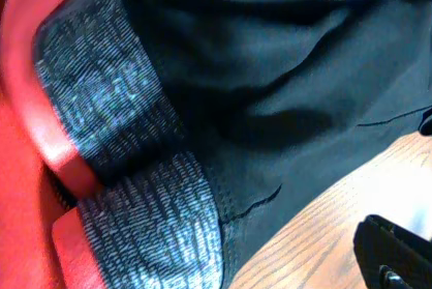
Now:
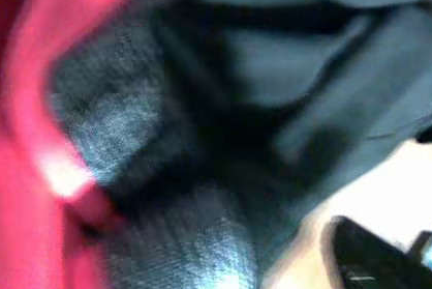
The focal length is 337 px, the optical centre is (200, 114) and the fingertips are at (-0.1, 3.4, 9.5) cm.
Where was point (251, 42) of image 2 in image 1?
[232, 30]
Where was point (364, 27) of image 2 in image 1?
[350, 18]
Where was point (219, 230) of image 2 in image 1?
[198, 190]
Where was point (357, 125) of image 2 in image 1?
[344, 112]
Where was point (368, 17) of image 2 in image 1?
[353, 8]
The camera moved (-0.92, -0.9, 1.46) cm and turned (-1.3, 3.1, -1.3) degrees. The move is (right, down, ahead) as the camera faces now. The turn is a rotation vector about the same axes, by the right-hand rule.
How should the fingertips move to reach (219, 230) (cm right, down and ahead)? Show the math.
In image 1: (198, 190)
Lens distortion: small
Without the rotation = (198, 190) rotated by (1.3, -3.1, 1.3) degrees = (178, 182)
Shift in y = 182 - 230 = -48 px
Pixels from centre = 182 - 114 = 68 px
Depth = (focal length * move down - pixels from centre * move ahead) / shift = (337 * (-0.9) - 68 * 1.46) / (-48) = (-303.3 - 99.28) / (-48) = -402.58 / (-48) = 8.4 cm
Right of the camera = (x - centre x) * depth / focal length = (219 - 200) * 8.4 / 337 = 0.5 cm
Down from the camera = (y - centre y) * depth / focal length = (230 - 114) * 8.4 / 337 = 2.9 cm
From the fingertips = (right, down, depth) - fingertips = (0.5, 2.9, 8.4) - (-0.1, 3.4, 9.5) = (0.6, -0.5, -1.1) cm
Would closing now pinch that exact spot? yes
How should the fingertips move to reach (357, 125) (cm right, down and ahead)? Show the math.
In image 1: (344, 112)
Lens distortion: small
Without the rotation = (344, 112) rotated by (1.3, -3.1, 1.3) degrees = (323, 107)
Shift in x = 323 - 357 = -34 px
Pixels from centre = 323 - 200 = 123 px
Depth = (focal length * move right - pixels from centre * move ahead) / shift = (337 * (-0.92) - 123 * 1.46) / (-34) = (-310.04 - 179.58) / (-34) = -489.62 / (-34) = 14.4 cm
Right of the camera = (x - centre x) * depth / focal length = (357 - 200) * 14.4 / 337 = 6.7 cm
Down from the camera = (y - centre y) * depth / focal length = (125 - 114) * 14.4 / 337 = 0.5 cm
From the fingertips = (right, down, depth) - fingertips = (6.7, 0.5, 14.4) - (-0.1, 3.4, 9.5) = (6.8, -2.9, 4.9) cm
Would closing now pinch that exact spot? no
